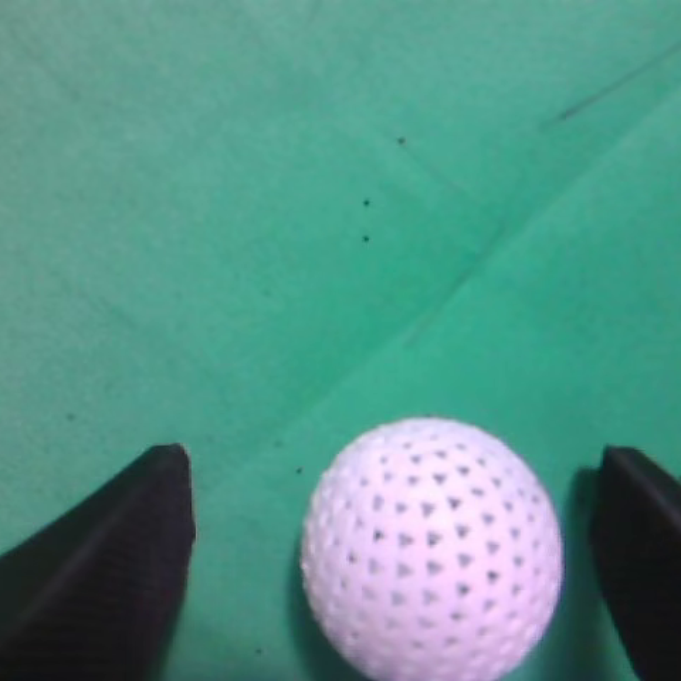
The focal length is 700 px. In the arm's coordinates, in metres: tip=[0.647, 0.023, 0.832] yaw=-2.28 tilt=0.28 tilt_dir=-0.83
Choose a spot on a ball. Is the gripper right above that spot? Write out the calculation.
Ball: at (430, 559)
Going straight down, the gripper lands at: (397, 500)
Offset right in the picture ~ 0.002 m
Offset up in the picture ~ 0.002 m
Picture right, in the arm's axes = (cos(yaw), sin(yaw)) = (cos(-2.28), sin(-2.28)) = (-0.651, -0.759)
Picture up, in the arm's axes = (-sin(yaw), cos(yaw)) = (0.759, -0.651)
Move = offset right * picture right + offset up * picture up = 0.002 * (-0.651, -0.759) + 0.002 * (0.759, -0.651) = (0.000, -0.003) m
Target = tip + move = (0.647, 0.023) + (0.000, -0.003) = (0.647, 0.020) m
Length of the move = sqrt(0.000**2 + (-0.003)**2) = 0.003 m
Lined up (within 0.02 m)? 0.003 < 0.02, so yes
